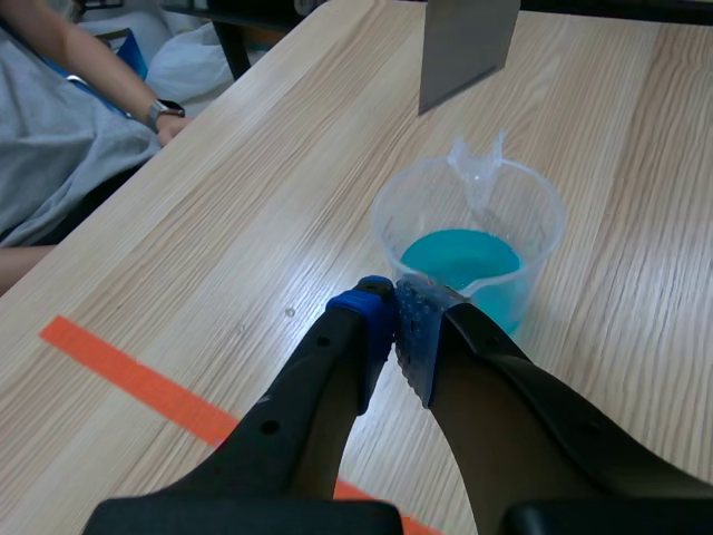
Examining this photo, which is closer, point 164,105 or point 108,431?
point 108,431

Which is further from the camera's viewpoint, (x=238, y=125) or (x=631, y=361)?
(x=238, y=125)

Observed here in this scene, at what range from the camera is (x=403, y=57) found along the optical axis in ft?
1.553

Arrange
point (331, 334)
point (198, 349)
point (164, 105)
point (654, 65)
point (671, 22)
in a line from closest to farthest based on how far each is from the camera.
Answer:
point (331, 334), point (198, 349), point (654, 65), point (671, 22), point (164, 105)

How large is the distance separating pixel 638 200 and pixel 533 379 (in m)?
0.306

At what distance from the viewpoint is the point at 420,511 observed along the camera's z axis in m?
0.219

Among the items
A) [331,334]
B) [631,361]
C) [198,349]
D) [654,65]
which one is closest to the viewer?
[331,334]

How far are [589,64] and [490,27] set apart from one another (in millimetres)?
333

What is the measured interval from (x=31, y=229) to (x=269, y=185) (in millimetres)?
372

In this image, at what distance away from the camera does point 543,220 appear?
0.224 meters

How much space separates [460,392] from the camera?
0.305 ft

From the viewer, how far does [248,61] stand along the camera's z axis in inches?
53.80

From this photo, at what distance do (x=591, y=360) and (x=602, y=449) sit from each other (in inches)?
8.60

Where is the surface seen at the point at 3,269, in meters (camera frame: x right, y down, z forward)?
(-0.412, -0.009, 0.502)

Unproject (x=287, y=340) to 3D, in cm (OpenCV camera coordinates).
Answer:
(-4.7, 4.2, 28.8)

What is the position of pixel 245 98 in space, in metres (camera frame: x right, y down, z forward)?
(-0.122, -0.191, 0.467)

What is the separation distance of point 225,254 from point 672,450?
1.009ft

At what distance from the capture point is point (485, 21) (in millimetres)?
160

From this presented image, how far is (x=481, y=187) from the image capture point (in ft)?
0.828

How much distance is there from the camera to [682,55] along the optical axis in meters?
0.411

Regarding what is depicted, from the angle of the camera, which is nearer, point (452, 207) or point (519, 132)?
point (452, 207)

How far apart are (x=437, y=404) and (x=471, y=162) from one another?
0.180 metres

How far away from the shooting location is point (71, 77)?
2.538 ft
